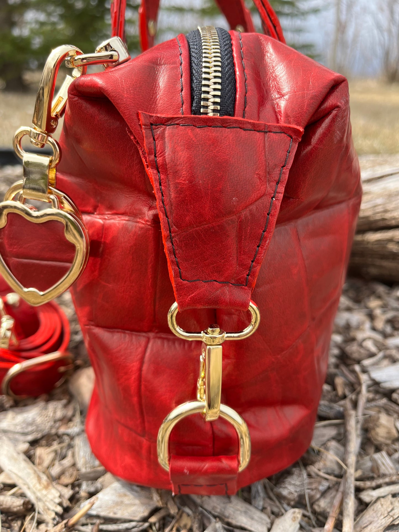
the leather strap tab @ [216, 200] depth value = 9 in
